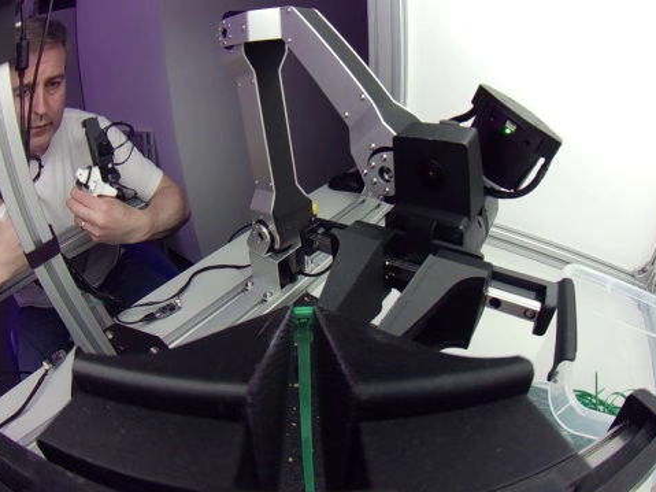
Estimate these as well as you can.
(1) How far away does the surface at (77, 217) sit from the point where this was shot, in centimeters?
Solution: 40.3 cm
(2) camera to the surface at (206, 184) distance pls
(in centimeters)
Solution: 138.6 cm
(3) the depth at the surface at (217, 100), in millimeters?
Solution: 1239 mm
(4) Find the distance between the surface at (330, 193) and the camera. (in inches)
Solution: 33.2 in
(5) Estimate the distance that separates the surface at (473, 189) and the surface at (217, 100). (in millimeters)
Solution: 1382 mm
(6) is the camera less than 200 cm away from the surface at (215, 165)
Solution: yes
